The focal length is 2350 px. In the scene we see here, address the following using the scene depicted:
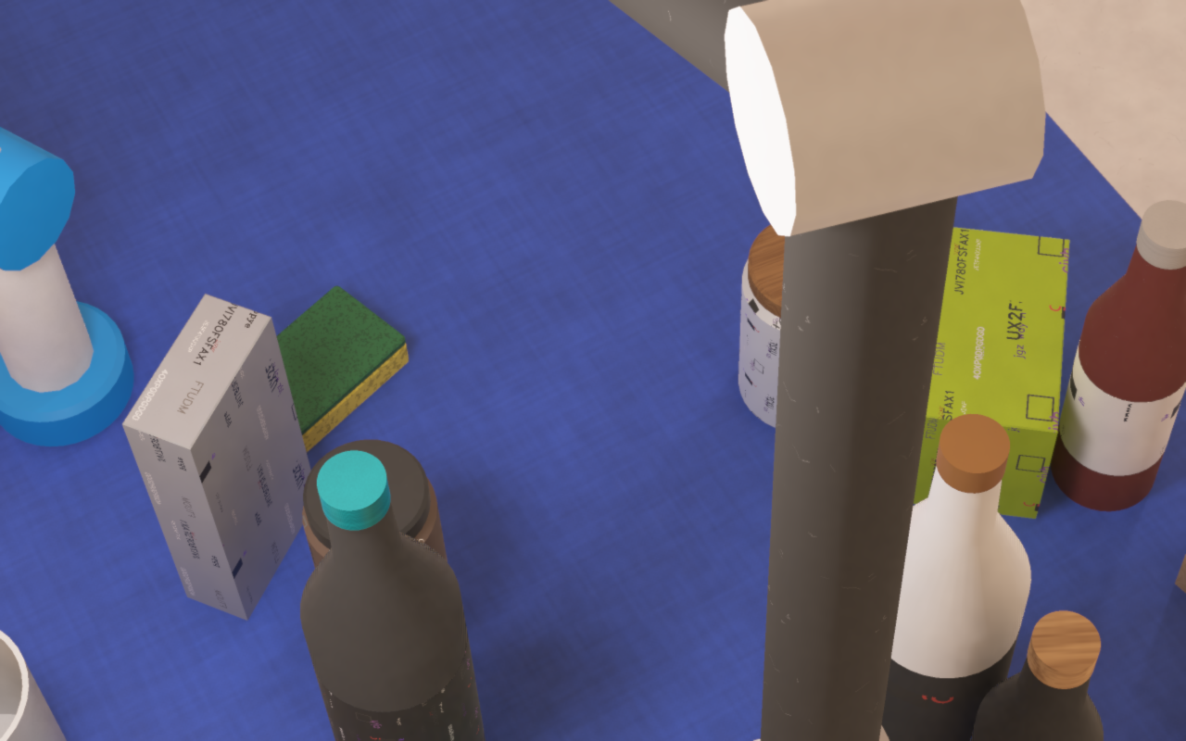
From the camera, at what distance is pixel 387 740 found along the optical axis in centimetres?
114.1

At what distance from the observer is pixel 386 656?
107.7 cm

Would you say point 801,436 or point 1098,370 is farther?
point 1098,370

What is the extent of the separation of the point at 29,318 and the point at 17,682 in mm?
202

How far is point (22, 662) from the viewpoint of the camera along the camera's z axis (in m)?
1.176

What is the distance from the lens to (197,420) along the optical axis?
116.6cm

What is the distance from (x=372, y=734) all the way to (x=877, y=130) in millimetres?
571

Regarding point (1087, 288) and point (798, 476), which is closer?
point (798, 476)

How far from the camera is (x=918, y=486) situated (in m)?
1.321

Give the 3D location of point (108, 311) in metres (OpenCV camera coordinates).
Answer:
(-0.295, -0.036, 1.431)

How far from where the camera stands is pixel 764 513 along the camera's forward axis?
1.339 metres

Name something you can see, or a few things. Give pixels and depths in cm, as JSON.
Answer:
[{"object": "bottle", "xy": [385, 620], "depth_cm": 106.6}, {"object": "sponge", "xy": [336, 360], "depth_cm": 137.5}]

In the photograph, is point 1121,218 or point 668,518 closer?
point 668,518

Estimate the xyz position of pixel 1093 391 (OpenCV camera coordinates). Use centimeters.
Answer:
(26.6, 1.1, 124.7)

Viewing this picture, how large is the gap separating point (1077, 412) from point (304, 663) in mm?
445

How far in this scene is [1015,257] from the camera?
1316mm

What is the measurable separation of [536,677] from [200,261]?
0.355 m

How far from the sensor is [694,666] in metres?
1.287
